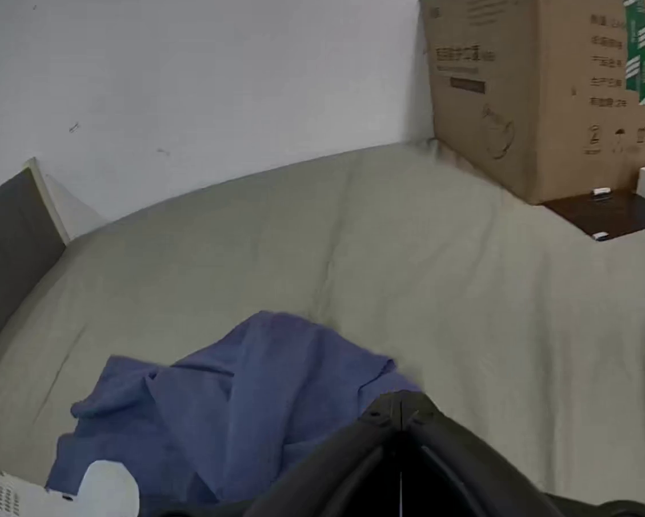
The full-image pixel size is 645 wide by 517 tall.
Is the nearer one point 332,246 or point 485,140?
point 332,246

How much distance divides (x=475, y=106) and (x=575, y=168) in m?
0.29

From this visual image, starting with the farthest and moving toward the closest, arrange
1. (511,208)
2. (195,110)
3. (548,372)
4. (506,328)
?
(195,110), (511,208), (506,328), (548,372)

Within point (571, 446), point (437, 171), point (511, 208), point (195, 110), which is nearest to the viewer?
point (571, 446)

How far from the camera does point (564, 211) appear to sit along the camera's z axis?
478 mm

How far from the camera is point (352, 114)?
100.0 cm

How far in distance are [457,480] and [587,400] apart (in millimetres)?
273

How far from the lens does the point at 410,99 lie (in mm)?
976

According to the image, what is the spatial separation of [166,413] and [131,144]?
1.00 m

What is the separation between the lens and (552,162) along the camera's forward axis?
0.48m

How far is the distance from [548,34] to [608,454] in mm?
596

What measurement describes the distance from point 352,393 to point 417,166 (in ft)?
2.13

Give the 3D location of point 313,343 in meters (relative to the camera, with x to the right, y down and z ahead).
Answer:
(-0.012, 0.095, 0.362)

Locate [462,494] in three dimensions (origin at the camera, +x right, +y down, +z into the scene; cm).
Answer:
(2.8, 5.3, 5.5)

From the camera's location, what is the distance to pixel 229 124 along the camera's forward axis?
3.254 feet

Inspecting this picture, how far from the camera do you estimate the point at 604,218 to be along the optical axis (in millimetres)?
430

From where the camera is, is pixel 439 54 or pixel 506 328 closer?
pixel 506 328

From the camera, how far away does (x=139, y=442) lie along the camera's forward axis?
30.7 cm

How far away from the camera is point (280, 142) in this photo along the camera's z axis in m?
1.04

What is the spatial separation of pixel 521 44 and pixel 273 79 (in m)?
0.73

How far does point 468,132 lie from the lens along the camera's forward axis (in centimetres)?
74.5

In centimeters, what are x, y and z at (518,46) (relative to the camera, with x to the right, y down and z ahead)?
(33.0, -39.3, 42.9)
